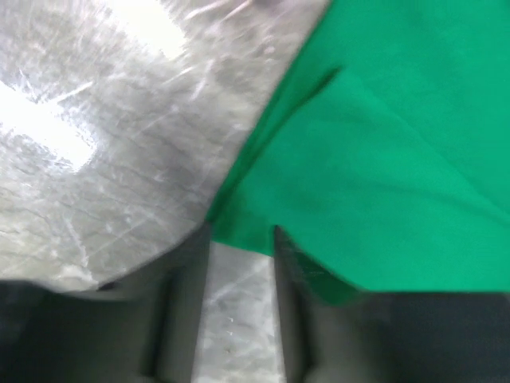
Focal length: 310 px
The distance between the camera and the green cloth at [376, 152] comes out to 18.3 cm.
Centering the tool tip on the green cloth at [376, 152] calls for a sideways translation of 7.7 cm to the right.
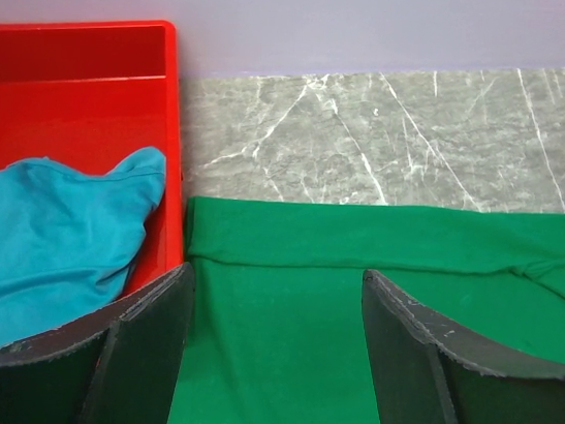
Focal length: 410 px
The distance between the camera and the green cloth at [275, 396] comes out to 36.1 cm.
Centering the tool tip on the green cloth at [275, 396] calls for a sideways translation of 1.0 cm to the left.
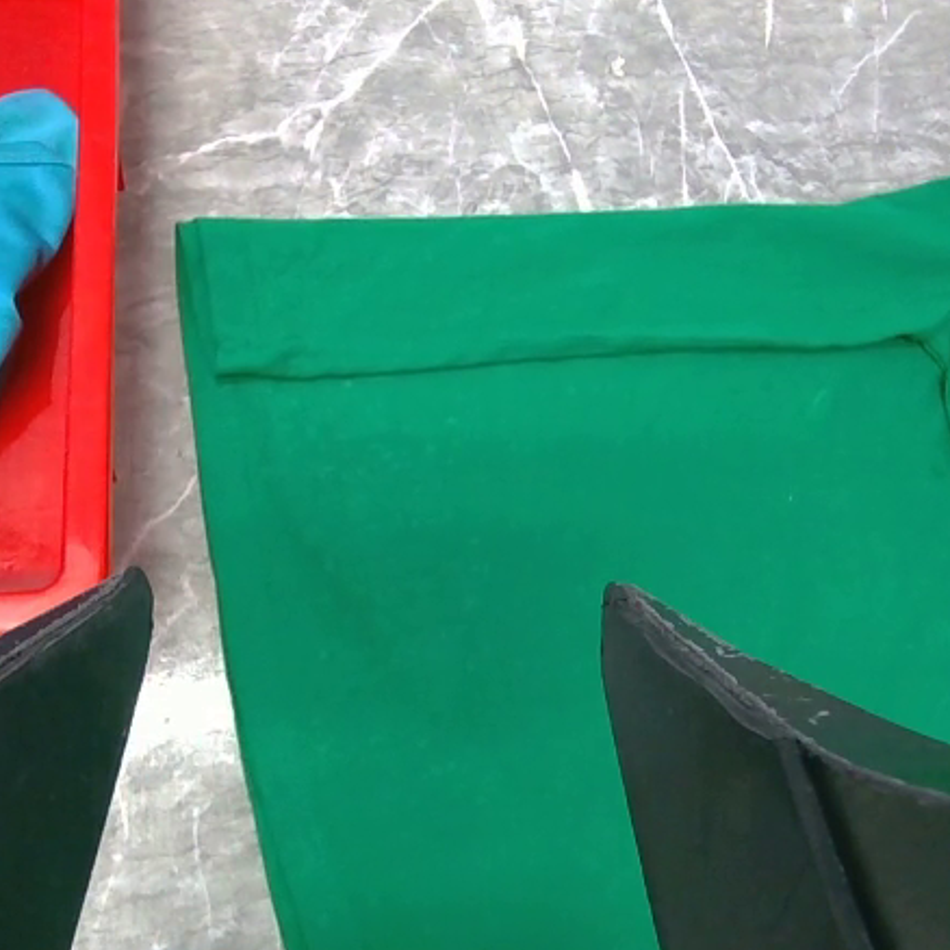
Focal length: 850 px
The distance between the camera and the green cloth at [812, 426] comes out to 41.6 cm.
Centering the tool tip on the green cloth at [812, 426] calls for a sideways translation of 20.3 cm to the right.
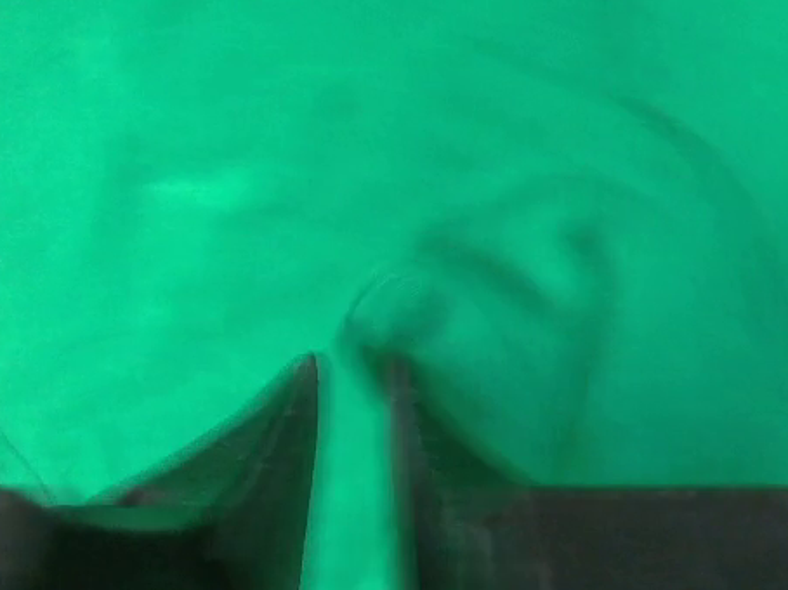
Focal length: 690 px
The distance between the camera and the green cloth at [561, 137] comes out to 15.3 cm.
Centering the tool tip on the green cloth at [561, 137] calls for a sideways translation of 4.6 cm to the right.
